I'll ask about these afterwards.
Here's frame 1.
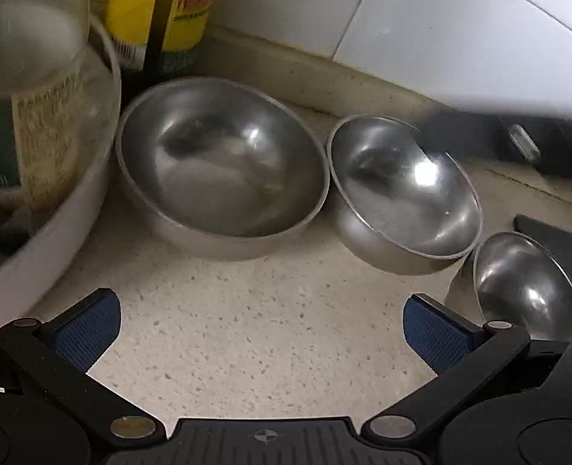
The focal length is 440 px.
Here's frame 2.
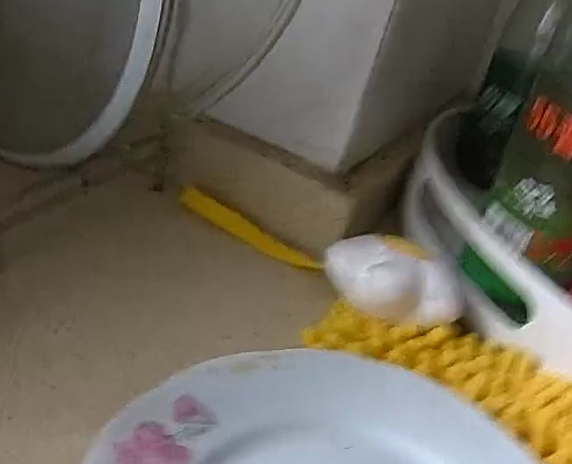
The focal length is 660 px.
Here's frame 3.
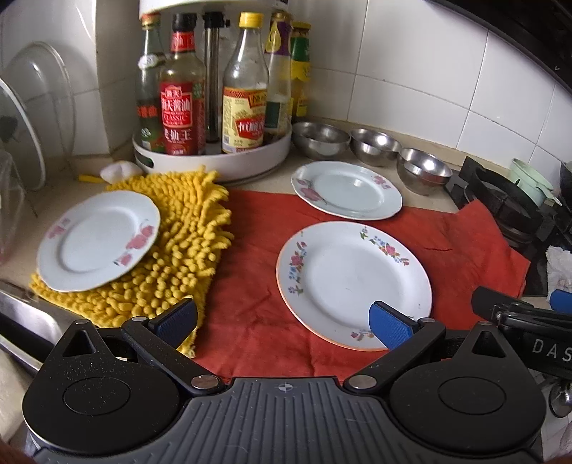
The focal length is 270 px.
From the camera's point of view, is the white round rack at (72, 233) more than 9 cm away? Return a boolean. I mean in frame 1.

True

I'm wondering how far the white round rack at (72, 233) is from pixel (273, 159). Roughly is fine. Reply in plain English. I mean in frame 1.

That's roughly 12 cm.

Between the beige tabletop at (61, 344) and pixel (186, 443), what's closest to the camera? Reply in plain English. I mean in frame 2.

Pixel (186, 443), it seems.

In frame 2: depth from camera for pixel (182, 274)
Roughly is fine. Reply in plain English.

Around 31 cm.

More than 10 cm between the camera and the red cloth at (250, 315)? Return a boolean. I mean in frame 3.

True

